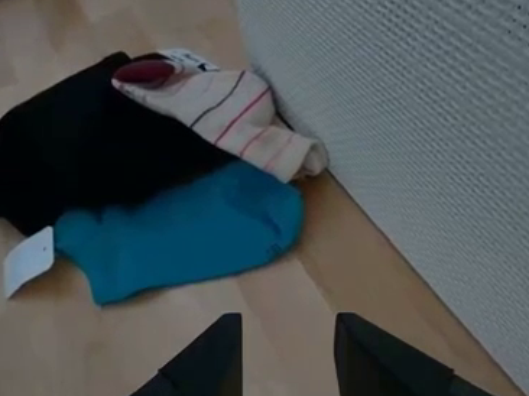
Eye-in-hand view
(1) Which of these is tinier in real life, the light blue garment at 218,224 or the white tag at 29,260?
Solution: The white tag.
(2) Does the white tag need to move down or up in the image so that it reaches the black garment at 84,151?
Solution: Up.
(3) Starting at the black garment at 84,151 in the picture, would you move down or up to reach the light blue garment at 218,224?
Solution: Down.
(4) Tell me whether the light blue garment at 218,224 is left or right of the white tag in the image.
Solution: Right.
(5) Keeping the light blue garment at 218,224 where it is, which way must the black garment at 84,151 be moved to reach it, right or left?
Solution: Right.
